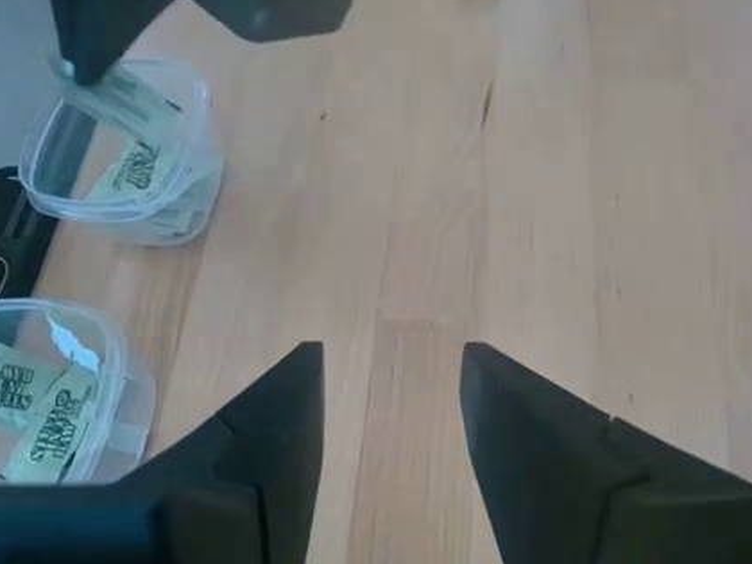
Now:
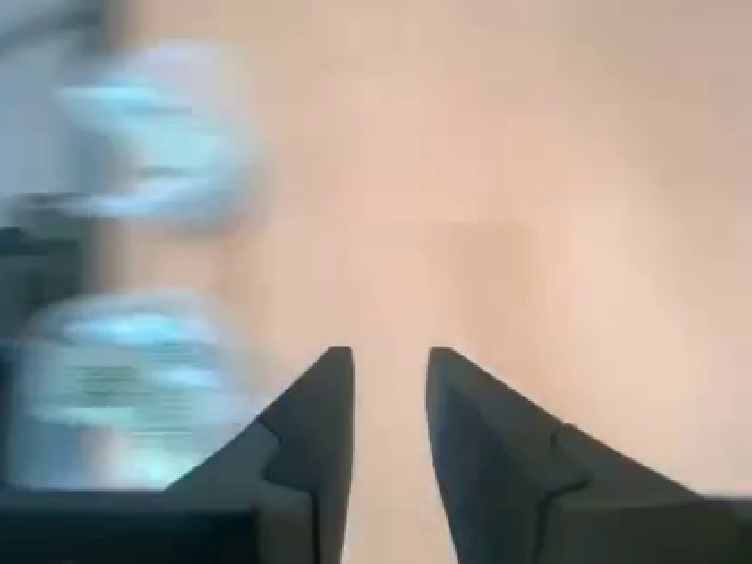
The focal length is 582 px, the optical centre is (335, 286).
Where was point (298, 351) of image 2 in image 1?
[196, 392]
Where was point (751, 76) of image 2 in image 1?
[693, 246]
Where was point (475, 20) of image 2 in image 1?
[460, 112]
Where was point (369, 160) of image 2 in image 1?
[321, 219]
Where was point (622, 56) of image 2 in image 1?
[583, 190]
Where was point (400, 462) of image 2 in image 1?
hidden
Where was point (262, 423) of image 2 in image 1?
on the gripper
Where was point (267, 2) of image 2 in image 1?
hidden
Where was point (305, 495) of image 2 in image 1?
on the gripper
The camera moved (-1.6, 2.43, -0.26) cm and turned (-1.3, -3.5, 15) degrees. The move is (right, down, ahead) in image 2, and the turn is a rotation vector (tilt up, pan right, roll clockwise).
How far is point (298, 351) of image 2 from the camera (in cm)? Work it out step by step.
Same point in image 1: (196, 392)
Lens distortion: small
With the camera's turn undone = (196, 392) rotated by (1.3, 3.5, -15) degrees = (263, 405)
Disparity in y = 405 - 351 = 54 px
Pixels from centre = 405 - 286 = 119 px
Depth = (focal length * move down - pixels from centre * move ahead) / disparity = (582 * 2.43 - 119 * (-0.26)) / 54 = (1414.26 - (-30.94)) / 54 = 1445.2 / 54 = 26.8 cm
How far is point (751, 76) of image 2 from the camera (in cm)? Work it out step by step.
Same point in image 1: (693, 246)
Lens distortion: small
With the camera's turn undone = (693, 246) rotated by (1.3, 3.5, -15) degrees = (719, 131)
Disparity in y = 131 - 76 = 55 px
Pixels from centre = 131 - 286 = -155 px
Depth = (focal length * move down - pixels from centre * move ahead) / disparity = (582 * 2.43 - (-155) * (-0.26)) / 55 = (1414.26 - 40.3) / 55 = 1373.96 / 55 = 25.0 cm
